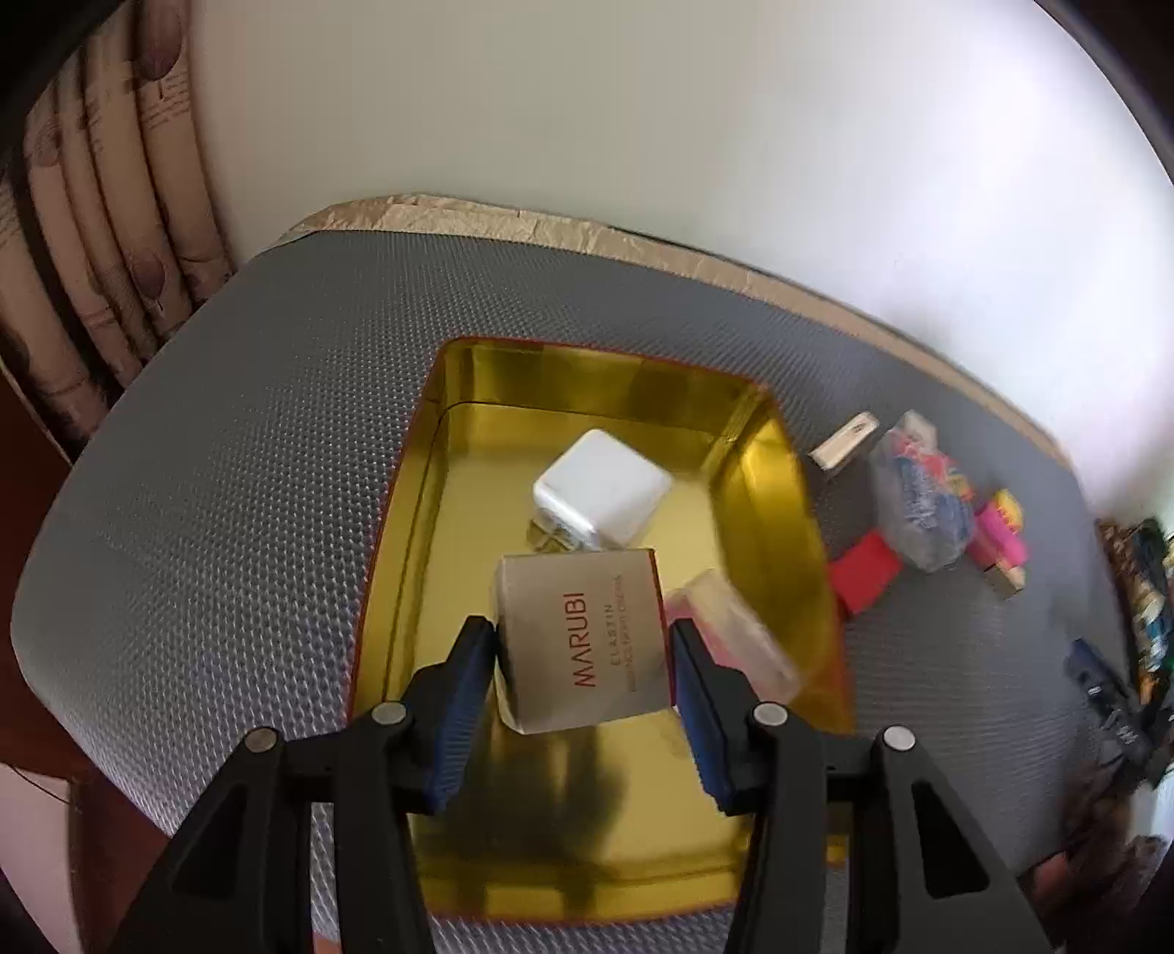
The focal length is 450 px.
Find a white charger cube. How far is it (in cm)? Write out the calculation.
Location: (602, 487)
Opposite edges: (552, 463), (648, 524)
Size in the image = √((648 − 552)² + (524 − 463)²) = 114 px
Physical size ≈ 4.9 cm
Distance from the camera = focal length × physical size / size in the image = 450 × 4.9 / 114 = 19.3 cm
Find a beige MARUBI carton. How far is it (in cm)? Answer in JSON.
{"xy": [578, 644], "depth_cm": 11.0}
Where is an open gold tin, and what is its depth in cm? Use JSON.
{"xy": [761, 471], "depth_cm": 22.1}
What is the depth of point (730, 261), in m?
0.435
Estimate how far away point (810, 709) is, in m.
0.155
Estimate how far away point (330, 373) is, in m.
0.250
